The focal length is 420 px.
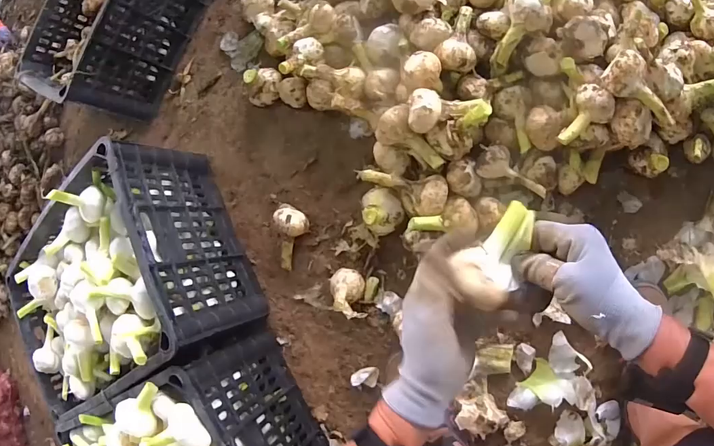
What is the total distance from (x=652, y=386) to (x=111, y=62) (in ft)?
2.841

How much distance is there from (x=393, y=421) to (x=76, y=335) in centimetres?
45.1

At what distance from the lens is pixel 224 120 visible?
68.5 centimetres

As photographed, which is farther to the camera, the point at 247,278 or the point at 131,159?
the point at 247,278

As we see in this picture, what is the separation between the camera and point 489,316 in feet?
1.077

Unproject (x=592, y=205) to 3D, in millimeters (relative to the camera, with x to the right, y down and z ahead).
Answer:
(308, -29, 490)

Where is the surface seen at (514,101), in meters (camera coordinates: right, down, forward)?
(0.186, -0.152, 0.470)

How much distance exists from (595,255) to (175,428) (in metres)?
0.475

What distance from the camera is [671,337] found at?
0.808ft

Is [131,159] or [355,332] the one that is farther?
[355,332]

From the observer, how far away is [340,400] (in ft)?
2.006

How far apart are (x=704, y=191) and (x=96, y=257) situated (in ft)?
2.812

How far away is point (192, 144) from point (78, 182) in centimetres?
23.8

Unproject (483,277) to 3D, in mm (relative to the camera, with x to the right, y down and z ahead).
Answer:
(97, 41, 310)

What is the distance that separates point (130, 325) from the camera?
46.2 centimetres

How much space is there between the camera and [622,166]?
47.3cm

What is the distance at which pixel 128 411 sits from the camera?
0.424 metres

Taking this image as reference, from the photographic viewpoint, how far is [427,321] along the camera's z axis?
31.5cm

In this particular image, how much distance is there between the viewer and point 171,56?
2.320 ft

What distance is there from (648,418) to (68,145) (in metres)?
1.236
